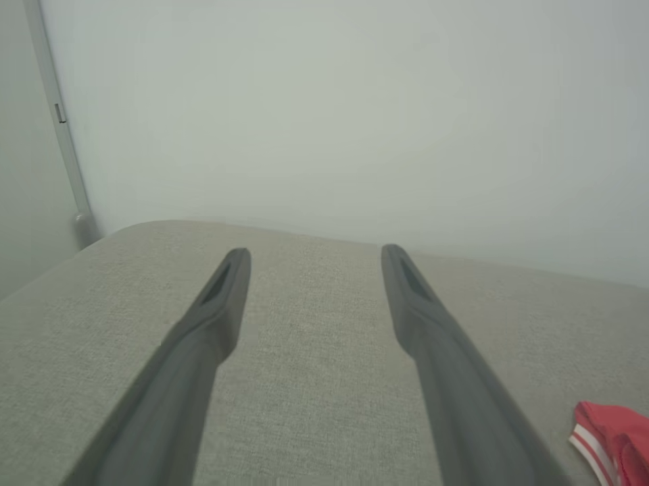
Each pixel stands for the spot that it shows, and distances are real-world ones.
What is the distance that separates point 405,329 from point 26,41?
81.0 centimetres

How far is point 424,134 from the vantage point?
566mm

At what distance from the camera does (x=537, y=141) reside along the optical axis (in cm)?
54.1

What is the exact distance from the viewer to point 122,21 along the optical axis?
1.842ft

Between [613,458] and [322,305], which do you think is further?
[322,305]

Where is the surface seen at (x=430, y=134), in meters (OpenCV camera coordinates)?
(0.183, -0.189, 0.564)

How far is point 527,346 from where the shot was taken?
30.8 cm

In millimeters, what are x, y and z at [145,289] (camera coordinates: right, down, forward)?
(-189, 48, 355)

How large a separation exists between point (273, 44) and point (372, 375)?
20.82 inches

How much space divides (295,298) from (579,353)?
27.8 cm

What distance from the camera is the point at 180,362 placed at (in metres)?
0.068

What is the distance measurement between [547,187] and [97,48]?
2.806ft

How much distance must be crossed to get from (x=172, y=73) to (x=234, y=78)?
0.390 ft

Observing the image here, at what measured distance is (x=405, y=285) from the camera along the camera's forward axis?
88mm

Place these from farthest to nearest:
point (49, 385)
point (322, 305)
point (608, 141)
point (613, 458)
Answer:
point (608, 141), point (322, 305), point (49, 385), point (613, 458)

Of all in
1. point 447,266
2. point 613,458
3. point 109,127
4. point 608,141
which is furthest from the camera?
point 109,127

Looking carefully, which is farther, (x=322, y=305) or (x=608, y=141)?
(x=608, y=141)

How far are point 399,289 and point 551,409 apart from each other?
0.253m

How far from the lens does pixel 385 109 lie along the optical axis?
0.558 m

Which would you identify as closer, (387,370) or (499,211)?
(387,370)

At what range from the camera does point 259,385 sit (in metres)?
0.255

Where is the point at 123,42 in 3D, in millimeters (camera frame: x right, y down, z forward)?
(-361, -361, 578)

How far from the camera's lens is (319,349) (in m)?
0.291
